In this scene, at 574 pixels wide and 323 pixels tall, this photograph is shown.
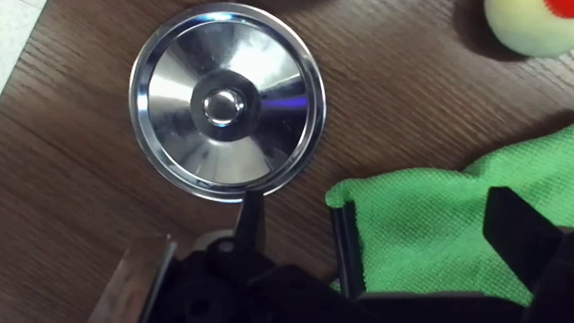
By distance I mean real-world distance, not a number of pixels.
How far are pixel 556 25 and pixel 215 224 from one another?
7.23 inches

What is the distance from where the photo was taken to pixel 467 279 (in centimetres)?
19.1

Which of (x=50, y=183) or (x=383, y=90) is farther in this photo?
(x=50, y=183)

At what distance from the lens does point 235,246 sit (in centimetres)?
11.6

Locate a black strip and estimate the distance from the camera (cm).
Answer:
(347, 248), 19.7 cm

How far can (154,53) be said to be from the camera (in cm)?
21.0

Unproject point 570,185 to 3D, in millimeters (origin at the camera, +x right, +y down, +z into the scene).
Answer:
(128, 11, 177)

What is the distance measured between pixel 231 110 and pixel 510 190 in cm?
13.2

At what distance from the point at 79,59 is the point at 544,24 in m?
0.219

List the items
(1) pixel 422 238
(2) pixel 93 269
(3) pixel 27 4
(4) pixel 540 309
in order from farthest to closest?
(3) pixel 27 4 → (2) pixel 93 269 → (1) pixel 422 238 → (4) pixel 540 309

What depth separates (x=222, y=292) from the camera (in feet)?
0.367

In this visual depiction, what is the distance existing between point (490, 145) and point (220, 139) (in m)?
0.137

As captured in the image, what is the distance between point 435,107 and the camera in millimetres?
199

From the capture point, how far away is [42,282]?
0.814ft

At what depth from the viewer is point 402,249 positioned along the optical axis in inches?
7.80

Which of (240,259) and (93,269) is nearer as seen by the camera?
(240,259)

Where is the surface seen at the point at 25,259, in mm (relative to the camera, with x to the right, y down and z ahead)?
(-152, 57, 247)

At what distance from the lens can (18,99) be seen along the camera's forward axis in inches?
9.02
